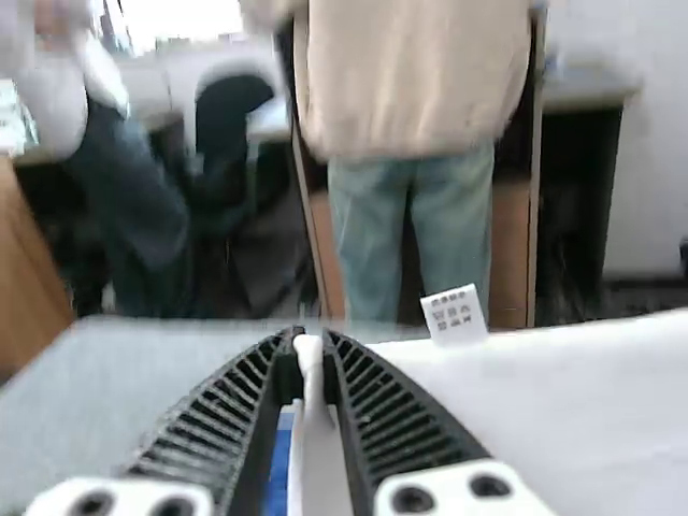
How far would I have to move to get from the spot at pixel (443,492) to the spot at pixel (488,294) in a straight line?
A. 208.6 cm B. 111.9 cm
B.
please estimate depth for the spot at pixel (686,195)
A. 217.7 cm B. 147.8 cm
B.
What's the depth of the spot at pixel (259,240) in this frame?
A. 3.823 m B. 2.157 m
B.
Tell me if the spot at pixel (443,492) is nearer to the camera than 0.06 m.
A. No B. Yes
A.
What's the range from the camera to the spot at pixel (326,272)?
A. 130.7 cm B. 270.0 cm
A.
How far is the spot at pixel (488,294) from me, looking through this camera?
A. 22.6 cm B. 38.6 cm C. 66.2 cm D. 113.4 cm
D.
